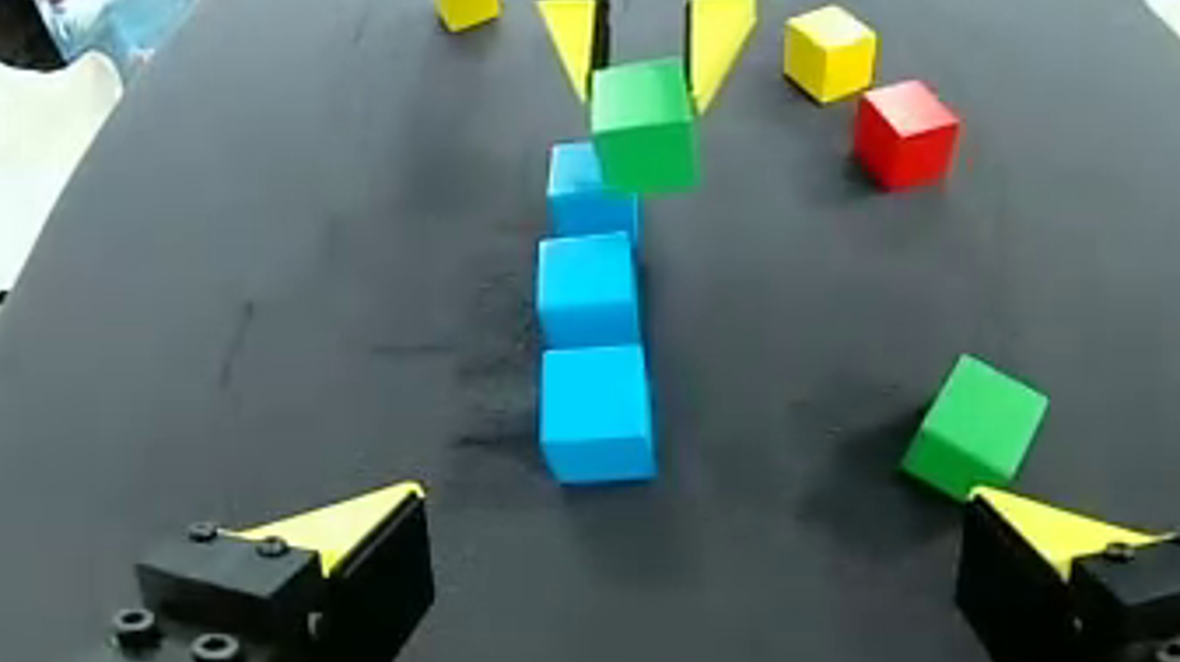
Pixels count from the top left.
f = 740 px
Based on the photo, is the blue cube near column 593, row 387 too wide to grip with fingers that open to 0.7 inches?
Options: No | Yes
Yes
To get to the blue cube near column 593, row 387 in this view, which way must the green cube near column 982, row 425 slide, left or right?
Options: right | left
left
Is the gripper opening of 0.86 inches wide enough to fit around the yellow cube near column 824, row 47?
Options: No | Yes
No
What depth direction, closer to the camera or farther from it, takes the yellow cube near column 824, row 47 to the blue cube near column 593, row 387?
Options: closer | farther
closer
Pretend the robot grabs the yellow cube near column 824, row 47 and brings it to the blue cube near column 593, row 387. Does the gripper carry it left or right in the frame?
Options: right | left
left
